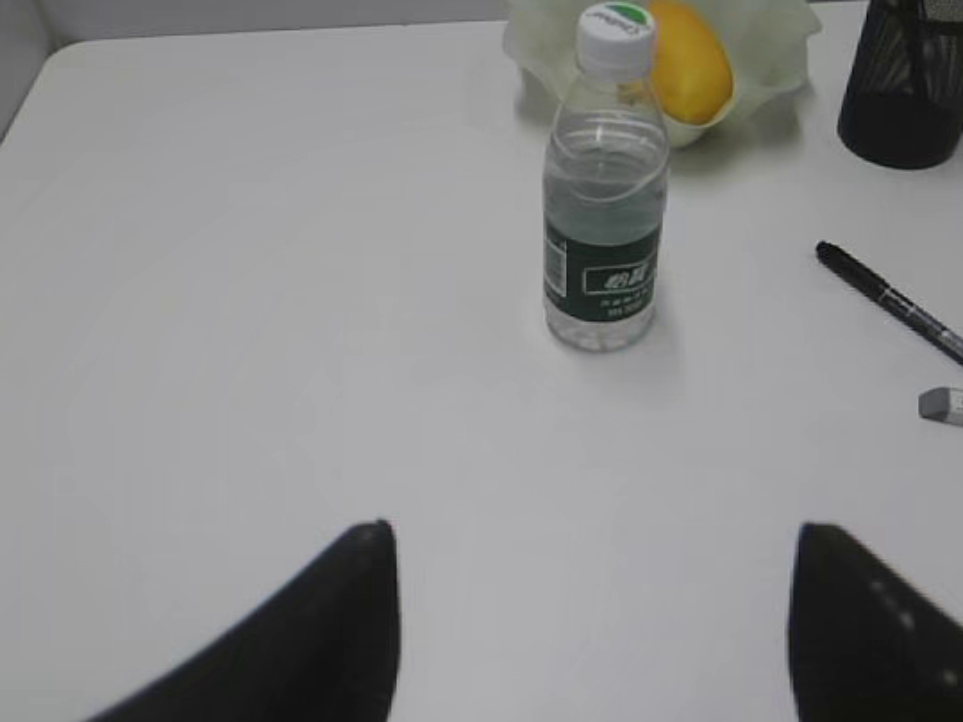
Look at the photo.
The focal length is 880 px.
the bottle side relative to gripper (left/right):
right
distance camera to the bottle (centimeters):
38.3
